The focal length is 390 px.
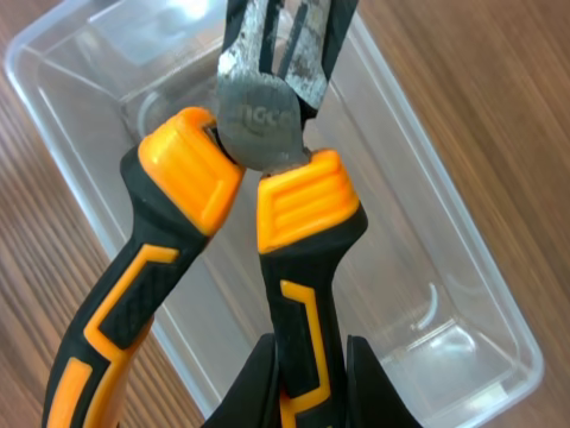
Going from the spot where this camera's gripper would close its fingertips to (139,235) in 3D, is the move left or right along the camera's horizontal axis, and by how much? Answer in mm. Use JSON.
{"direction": "left", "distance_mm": 35}

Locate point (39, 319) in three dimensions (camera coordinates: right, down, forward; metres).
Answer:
(-0.201, 0.086, 0.331)

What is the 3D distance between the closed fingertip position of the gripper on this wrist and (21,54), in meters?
0.23

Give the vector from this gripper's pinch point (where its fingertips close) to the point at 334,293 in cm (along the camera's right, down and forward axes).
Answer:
(3.4, 3.0, 21.8)

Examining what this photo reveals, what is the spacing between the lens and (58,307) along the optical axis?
33.0 cm

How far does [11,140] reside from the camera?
0.33 metres

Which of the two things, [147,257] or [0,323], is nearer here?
[147,257]

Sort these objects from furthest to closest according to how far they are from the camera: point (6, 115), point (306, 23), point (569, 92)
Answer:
point (6, 115), point (569, 92), point (306, 23)

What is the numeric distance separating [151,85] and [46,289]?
0.616 feet

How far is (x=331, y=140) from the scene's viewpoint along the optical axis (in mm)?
308

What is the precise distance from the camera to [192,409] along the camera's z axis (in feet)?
1.07

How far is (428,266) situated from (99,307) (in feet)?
0.91

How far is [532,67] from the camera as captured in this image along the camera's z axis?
296 millimetres

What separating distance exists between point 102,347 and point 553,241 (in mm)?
339

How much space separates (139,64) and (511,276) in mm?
344

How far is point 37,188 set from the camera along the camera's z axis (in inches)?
12.89

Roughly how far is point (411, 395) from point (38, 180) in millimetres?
353

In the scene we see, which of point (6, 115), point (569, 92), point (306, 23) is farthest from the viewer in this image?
point (6, 115)

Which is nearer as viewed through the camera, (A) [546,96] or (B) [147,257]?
(B) [147,257]

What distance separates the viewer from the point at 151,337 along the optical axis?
12.84 inches

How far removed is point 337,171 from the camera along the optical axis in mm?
77

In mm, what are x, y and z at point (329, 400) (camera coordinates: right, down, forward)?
(9, 38, 79)

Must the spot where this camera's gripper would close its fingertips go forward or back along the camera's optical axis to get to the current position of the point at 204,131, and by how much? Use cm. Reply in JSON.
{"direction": "back", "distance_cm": 1.8}

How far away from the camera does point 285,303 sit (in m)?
0.08

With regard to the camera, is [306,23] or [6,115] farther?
[6,115]

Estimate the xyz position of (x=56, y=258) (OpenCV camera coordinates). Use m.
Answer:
(-0.186, 0.036, 0.328)

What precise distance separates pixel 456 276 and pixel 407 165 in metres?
0.10
